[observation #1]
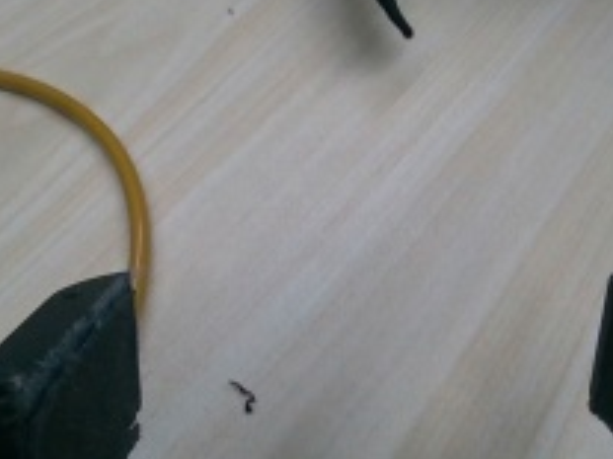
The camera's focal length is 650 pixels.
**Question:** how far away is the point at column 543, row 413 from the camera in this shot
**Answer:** Roughly 13.5 centimetres

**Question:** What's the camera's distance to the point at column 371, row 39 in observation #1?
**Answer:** Roughly 20.9 centimetres

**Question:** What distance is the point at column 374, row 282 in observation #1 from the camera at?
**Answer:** Roughly 15.6 centimetres

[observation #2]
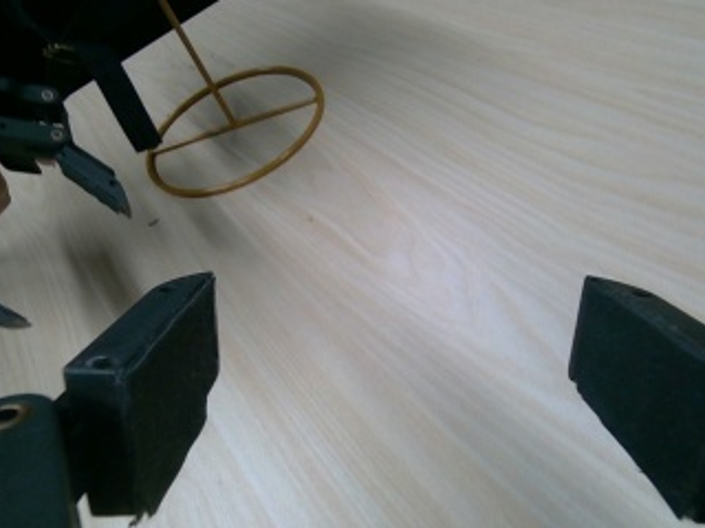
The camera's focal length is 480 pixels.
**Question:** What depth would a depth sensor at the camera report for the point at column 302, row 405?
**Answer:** Roughly 23.6 centimetres

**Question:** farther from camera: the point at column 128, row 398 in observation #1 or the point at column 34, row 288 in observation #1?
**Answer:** The point at column 34, row 288 in observation #1

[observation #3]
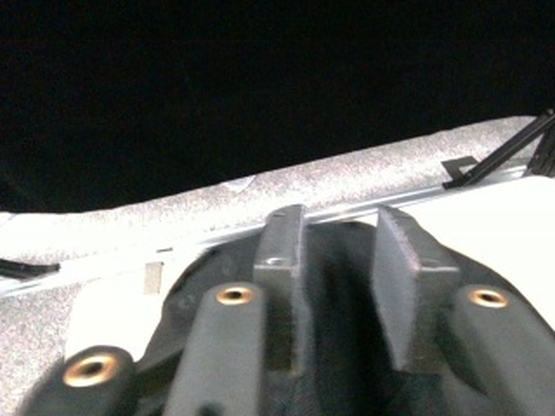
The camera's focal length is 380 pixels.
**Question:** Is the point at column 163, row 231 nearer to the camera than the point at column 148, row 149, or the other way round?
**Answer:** The point at column 148, row 149

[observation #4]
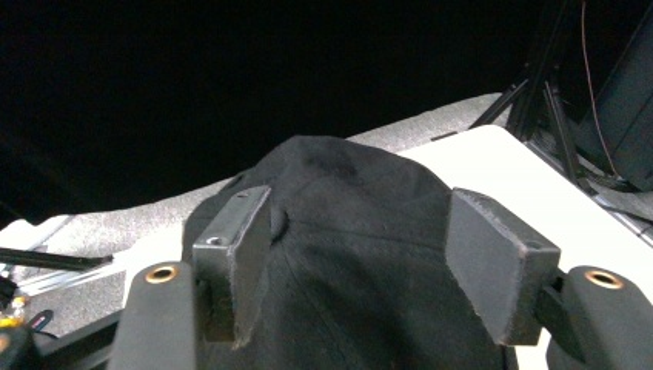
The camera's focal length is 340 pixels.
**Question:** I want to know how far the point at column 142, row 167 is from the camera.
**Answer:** Roughly 109.1 centimetres

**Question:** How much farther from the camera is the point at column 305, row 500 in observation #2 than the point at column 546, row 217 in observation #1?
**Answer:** 4.3 centimetres

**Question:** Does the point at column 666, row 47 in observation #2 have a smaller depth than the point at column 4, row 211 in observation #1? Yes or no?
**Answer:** No

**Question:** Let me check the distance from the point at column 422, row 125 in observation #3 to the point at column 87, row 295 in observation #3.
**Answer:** Roughly 105.8 centimetres

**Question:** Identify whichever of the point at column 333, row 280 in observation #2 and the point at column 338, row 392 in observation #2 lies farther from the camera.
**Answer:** The point at column 333, row 280 in observation #2

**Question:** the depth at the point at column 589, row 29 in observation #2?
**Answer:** Roughly 34.3 centimetres

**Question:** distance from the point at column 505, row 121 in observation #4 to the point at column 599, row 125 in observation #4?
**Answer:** Roughly 33.2 centimetres

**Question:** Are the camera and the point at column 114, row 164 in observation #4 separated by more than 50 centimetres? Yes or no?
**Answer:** Yes

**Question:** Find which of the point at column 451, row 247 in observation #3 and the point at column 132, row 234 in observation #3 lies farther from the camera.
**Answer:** The point at column 132, row 234 in observation #3

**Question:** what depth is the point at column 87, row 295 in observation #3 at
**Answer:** Roughly 43.6 centimetres

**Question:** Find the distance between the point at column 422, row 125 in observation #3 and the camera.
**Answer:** Roughly 116.8 centimetres

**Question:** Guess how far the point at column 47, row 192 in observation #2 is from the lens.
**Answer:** Roughly 43.1 centimetres

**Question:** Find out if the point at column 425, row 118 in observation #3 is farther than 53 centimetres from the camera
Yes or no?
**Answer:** Yes

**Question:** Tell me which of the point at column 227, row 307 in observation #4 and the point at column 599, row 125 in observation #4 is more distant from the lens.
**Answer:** The point at column 599, row 125 in observation #4

